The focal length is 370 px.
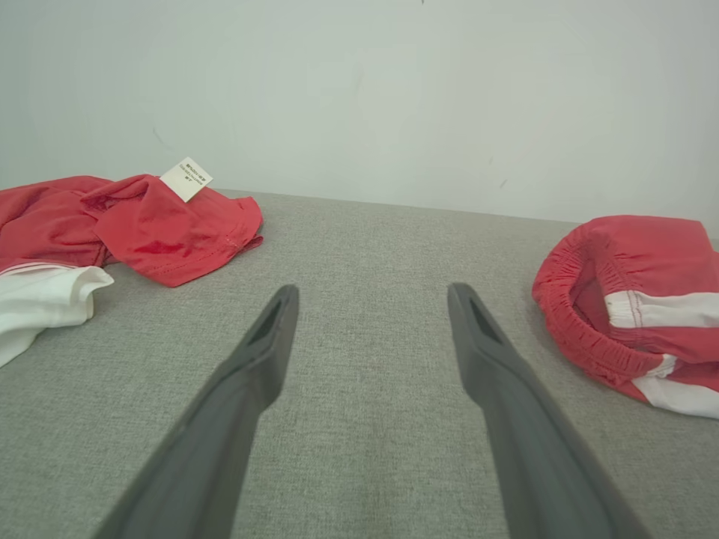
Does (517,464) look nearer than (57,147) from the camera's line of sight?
Yes

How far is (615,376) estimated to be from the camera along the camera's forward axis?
22.2 centimetres

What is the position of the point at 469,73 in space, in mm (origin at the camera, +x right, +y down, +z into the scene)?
(174, -309, 578)

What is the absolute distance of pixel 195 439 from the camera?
62mm

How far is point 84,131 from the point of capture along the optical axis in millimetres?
649

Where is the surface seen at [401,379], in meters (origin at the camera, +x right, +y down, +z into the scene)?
(0.027, 0.071, 0.230)

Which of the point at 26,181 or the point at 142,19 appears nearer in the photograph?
the point at 142,19

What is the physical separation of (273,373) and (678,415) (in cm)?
27.2

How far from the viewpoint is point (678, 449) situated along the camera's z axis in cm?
20.1

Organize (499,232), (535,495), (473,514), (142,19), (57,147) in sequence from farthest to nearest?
(57,147) → (142,19) → (499,232) → (473,514) → (535,495)

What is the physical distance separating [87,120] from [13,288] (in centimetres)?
54.6

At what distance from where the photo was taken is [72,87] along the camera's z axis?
0.615m

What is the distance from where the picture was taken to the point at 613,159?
62.9cm

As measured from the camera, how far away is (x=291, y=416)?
0.680 feet

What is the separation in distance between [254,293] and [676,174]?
30.18 inches

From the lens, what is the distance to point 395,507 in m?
0.174

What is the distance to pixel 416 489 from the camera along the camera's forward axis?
18.0 cm

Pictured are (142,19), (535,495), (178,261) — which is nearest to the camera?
(535,495)

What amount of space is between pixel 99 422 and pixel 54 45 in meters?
0.684

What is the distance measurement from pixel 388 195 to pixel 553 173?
0.976 feet

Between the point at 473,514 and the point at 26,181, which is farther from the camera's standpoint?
the point at 26,181

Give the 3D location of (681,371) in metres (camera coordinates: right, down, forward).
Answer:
(0.217, 0.069, 0.230)

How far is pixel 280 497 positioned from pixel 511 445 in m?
0.151
